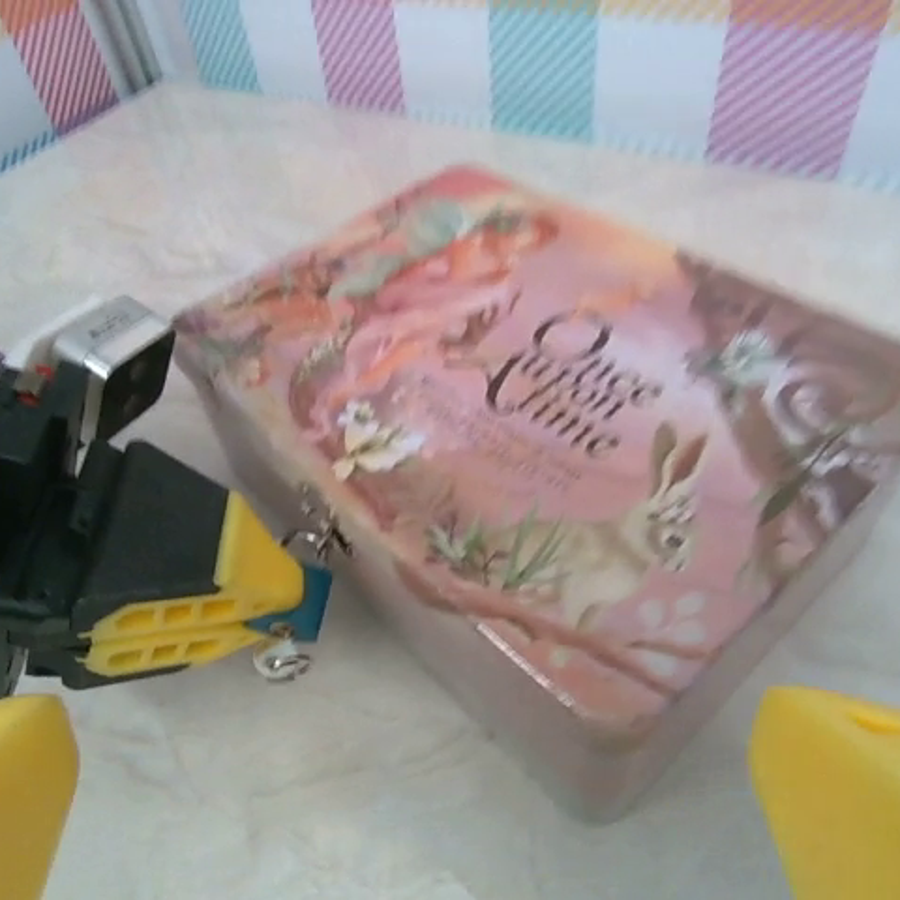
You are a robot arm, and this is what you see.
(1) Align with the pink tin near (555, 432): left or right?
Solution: Right.
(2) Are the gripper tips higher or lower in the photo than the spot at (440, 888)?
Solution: Higher.
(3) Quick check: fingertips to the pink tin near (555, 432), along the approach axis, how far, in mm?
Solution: 152 mm.
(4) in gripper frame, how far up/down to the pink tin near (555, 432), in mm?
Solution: Down 28 mm.
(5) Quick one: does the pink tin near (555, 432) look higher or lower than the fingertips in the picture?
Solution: Higher.
